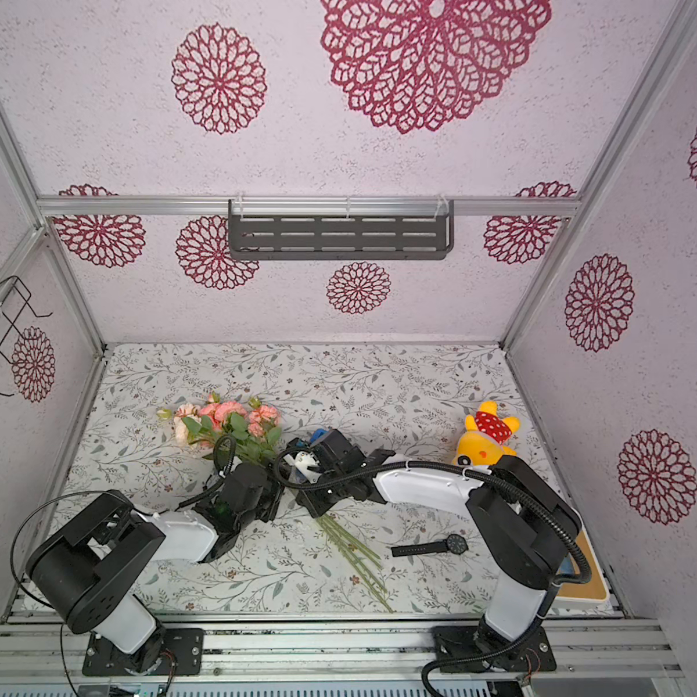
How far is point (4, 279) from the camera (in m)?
0.835
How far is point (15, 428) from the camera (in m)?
0.918
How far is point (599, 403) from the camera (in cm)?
94.0
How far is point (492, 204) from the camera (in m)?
0.933
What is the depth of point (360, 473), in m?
0.682
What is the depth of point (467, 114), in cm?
83.0
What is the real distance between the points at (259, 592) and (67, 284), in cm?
85.3
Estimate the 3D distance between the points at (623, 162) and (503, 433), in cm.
59.2
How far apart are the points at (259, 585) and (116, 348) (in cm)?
77.4
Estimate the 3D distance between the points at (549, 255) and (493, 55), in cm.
48.2
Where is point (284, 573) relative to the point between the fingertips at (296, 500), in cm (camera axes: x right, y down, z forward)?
-2.6, 12.4, -6.6
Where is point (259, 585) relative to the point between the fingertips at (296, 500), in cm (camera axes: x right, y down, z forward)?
-7.4, 14.2, -7.7
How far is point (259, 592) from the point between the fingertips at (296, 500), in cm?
18.9
